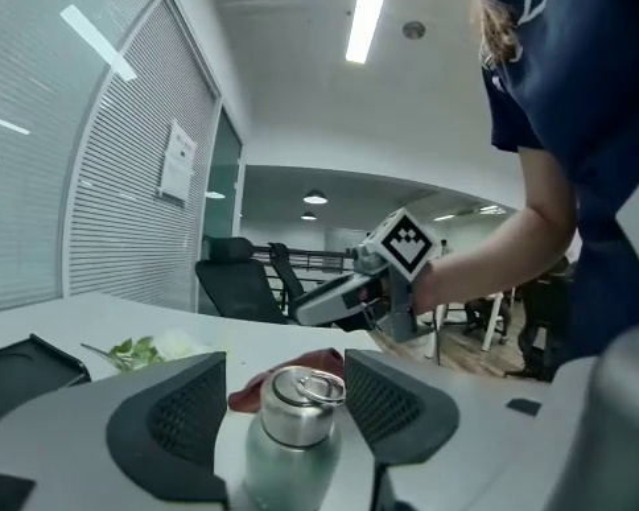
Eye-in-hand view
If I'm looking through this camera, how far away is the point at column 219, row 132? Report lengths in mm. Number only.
1668

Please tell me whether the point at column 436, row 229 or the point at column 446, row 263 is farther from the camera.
point at column 436, row 229

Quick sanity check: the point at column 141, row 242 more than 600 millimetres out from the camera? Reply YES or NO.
YES

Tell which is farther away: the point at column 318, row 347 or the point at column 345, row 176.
point at column 345, row 176

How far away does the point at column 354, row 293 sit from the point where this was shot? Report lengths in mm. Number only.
232

